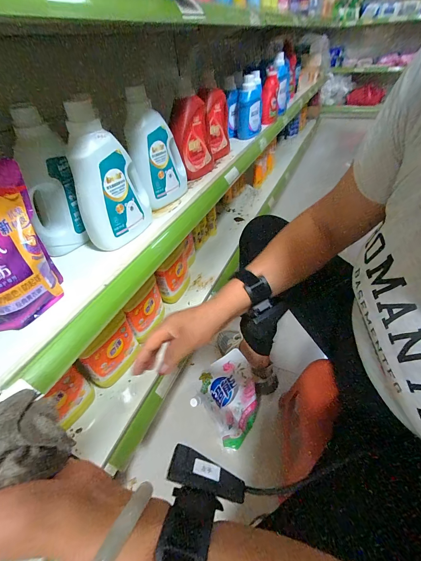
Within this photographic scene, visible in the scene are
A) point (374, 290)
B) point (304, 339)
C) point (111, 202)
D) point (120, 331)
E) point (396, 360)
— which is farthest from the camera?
point (304, 339)

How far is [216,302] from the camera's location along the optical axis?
0.379m

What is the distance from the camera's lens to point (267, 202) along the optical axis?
1399 millimetres

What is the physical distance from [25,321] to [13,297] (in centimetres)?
5.3

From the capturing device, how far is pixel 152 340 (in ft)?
1.237

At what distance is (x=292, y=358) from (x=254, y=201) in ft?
2.875

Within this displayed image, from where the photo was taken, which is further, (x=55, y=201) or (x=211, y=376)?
(x=211, y=376)

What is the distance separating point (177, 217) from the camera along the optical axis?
69.0cm

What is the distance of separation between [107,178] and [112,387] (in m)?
0.534

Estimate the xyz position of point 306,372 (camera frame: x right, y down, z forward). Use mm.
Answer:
(218, 210, 600)

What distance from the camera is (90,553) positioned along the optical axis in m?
0.179

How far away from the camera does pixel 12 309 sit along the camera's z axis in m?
0.422

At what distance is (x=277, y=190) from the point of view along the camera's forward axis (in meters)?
1.505

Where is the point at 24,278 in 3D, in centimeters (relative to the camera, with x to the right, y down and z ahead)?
(-29.4, -0.4, 42.1)

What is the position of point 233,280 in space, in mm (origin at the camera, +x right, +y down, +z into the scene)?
(34, -1, 396)

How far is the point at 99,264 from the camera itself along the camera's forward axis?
2.140 ft

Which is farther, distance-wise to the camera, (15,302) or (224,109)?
(224,109)

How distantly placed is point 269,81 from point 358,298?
1261 mm

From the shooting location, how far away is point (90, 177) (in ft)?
1.679

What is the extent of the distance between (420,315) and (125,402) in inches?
27.35

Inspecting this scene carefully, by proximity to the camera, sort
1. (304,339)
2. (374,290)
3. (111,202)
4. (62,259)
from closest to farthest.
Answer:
(374,290) < (111,202) < (62,259) < (304,339)

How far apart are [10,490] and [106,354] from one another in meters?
0.467

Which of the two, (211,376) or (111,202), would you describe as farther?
(211,376)
